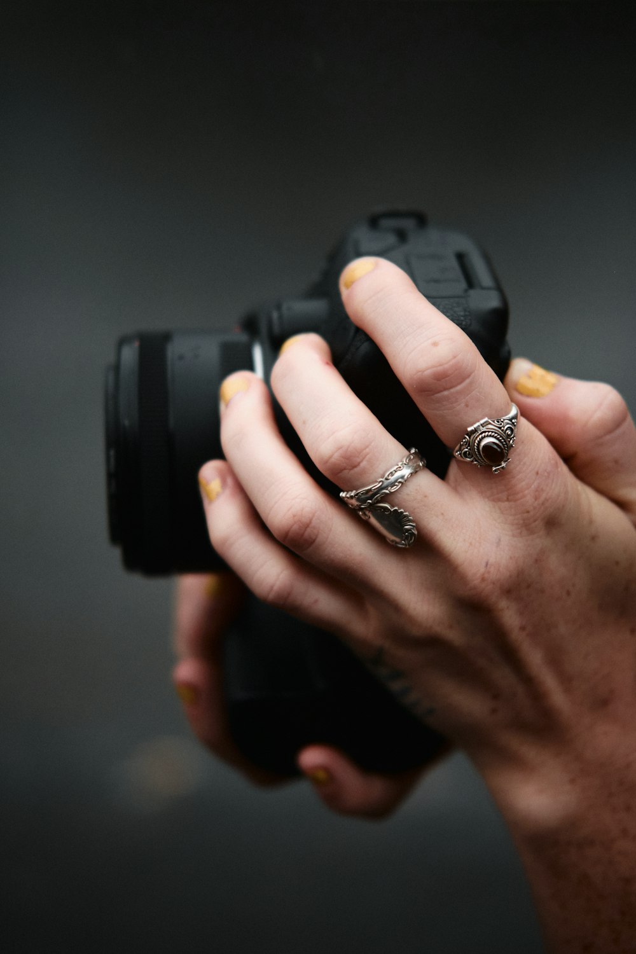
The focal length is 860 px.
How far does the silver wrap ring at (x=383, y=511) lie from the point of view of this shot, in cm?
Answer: Roughly 20 centimetres.
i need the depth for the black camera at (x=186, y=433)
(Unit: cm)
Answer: Roughly 25 centimetres.
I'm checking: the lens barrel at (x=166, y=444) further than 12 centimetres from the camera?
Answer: Yes.
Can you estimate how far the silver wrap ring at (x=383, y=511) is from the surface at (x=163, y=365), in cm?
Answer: Roughly 9 centimetres.
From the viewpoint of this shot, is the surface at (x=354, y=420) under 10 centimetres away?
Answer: No.
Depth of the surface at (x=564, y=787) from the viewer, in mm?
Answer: Roughly 228 millimetres.
